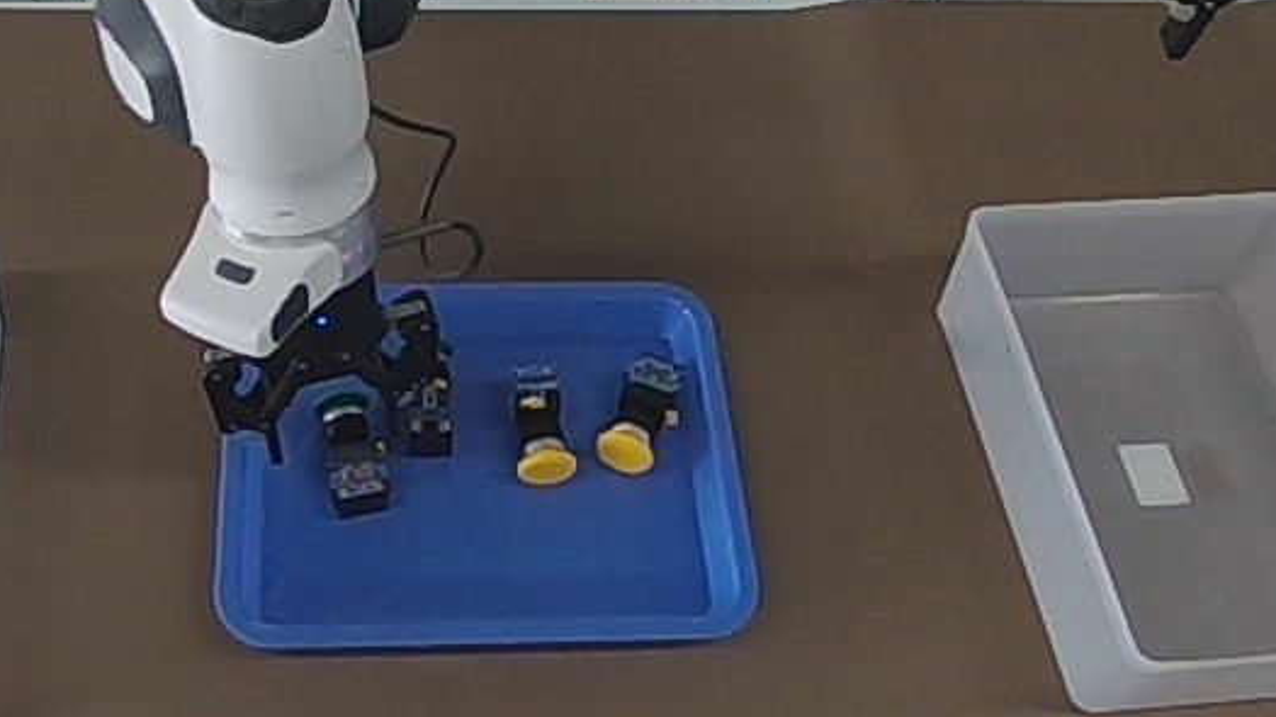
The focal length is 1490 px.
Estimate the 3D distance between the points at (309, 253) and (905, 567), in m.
0.460
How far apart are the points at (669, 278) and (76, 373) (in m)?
0.428
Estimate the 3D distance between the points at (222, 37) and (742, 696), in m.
0.511
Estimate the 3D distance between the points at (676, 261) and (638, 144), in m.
0.116
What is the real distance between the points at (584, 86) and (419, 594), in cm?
46.3
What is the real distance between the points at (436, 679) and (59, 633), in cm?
23.4
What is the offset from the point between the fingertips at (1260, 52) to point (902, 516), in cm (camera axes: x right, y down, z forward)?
-10.9, 26.8, 22.2
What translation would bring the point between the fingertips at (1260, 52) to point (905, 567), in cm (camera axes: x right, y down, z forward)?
-11.4, 29.8, 20.1
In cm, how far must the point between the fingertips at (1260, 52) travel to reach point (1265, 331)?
38.7
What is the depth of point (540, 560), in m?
0.951
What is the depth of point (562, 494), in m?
0.976
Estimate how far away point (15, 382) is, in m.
1.021
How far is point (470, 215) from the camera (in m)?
1.121
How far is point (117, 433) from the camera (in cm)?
100.1
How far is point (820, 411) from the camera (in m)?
1.021
